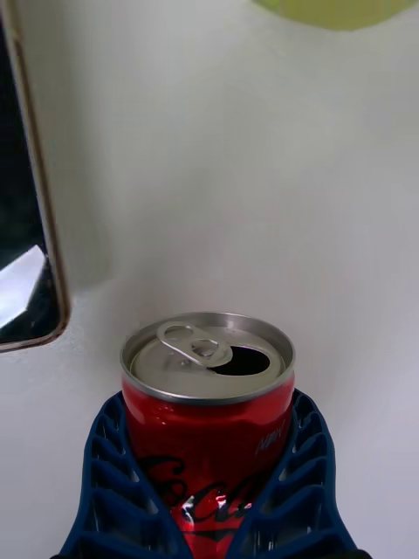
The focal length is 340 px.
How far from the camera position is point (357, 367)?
0.203 meters

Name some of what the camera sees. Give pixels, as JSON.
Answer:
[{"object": "small red aluminium can", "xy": [208, 410]}]

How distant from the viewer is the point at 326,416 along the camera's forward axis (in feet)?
0.672

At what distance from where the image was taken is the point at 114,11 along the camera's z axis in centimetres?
13.5

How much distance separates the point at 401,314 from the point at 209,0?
0.625 ft

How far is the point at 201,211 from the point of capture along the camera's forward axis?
160mm

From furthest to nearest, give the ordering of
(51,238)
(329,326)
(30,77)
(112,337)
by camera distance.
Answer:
(329,326)
(112,337)
(30,77)
(51,238)

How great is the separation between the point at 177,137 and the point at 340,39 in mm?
92

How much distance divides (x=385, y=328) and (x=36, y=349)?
18.9 cm

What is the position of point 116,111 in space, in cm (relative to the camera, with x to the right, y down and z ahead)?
(-3.8, -7.1, 14.2)

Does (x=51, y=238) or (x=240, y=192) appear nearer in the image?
(x=51, y=238)

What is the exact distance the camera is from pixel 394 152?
0.181 meters

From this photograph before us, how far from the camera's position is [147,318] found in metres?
0.163

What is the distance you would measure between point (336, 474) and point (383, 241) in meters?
0.149

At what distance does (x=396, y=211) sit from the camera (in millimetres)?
188

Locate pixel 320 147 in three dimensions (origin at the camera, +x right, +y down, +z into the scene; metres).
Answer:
(0.056, -0.066, 0.169)

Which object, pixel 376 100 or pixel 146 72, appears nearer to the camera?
pixel 146 72

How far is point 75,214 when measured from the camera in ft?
0.479
